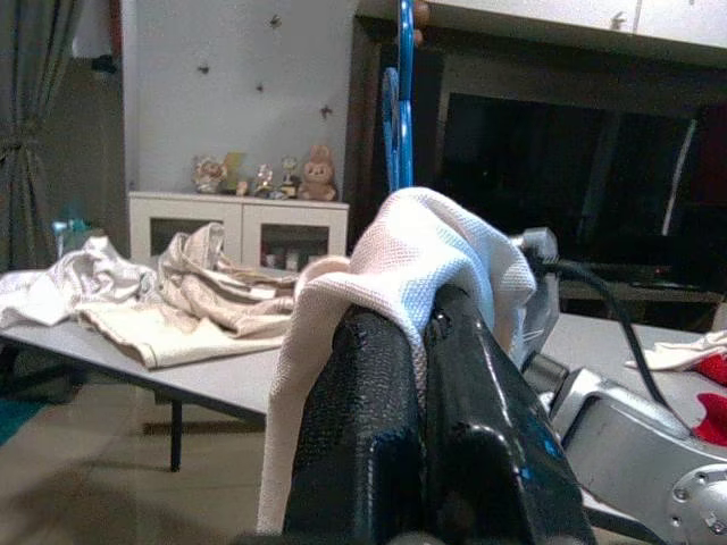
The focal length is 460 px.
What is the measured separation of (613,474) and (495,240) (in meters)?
0.194

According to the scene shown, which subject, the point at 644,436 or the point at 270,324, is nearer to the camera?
the point at 644,436

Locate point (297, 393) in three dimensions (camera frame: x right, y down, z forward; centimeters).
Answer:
(-1.4, 2.4, 9.2)

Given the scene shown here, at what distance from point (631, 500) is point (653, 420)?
42 mm

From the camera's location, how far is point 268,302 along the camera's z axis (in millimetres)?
750

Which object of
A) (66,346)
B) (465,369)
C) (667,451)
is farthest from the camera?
(66,346)

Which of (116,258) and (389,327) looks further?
(116,258)

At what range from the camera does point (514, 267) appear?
4.43 inches

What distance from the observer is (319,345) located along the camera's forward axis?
86mm

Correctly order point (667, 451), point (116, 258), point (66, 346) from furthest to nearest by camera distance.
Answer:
point (116, 258) > point (66, 346) > point (667, 451)

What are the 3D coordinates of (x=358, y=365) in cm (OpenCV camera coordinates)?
(-0.1, 1.2, 6.3)

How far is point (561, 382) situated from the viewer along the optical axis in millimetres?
265

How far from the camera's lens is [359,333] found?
0.069 metres

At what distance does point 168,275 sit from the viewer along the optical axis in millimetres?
810

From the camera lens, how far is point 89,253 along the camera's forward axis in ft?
2.563

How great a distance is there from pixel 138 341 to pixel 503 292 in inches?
24.16

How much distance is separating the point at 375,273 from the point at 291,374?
30 mm

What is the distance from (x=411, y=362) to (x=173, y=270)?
811 millimetres

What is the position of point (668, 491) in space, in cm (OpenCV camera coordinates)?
(14.5, 10.4, 21.8)

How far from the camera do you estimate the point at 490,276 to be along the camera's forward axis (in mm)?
110

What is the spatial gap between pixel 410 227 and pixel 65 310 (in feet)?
2.577

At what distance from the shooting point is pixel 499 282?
113 mm

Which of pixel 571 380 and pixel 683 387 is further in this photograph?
pixel 683 387
